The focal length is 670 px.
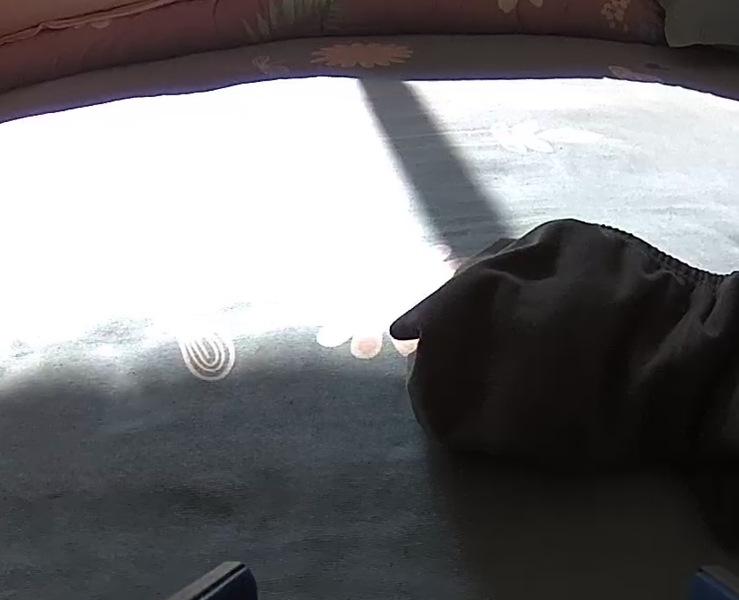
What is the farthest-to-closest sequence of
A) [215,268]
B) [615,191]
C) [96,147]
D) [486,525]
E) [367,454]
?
1. [96,147]
2. [615,191]
3. [215,268]
4. [367,454]
5. [486,525]

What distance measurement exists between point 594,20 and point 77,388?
98.2 cm

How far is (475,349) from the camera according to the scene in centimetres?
32.0

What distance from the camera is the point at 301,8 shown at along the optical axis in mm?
995

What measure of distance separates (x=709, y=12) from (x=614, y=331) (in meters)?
0.894

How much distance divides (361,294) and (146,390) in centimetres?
15.2

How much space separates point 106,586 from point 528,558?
198mm

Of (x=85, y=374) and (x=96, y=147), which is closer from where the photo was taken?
(x=85, y=374)

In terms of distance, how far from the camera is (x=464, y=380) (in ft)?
1.040

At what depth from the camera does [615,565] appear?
10.44 inches

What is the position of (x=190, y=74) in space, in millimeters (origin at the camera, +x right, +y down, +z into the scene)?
(-266, -329, 903)

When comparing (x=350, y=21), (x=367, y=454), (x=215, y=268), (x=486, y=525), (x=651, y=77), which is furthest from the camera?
(x=350, y=21)

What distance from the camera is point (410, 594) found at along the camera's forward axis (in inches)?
10.39

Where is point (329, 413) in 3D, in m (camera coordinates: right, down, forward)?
(-0.022, 0.060, 0.353)

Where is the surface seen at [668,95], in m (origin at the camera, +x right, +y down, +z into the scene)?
(0.375, -0.281, 0.781)

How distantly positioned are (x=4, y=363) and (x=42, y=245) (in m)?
0.157

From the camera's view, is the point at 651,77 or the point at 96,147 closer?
the point at 96,147

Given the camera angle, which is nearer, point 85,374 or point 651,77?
point 85,374

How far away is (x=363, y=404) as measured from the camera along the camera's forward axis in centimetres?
35.8

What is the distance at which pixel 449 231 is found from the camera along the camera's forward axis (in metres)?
0.500

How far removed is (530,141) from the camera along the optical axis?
0.641 m

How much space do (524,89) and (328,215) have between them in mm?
380

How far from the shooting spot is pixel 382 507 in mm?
303
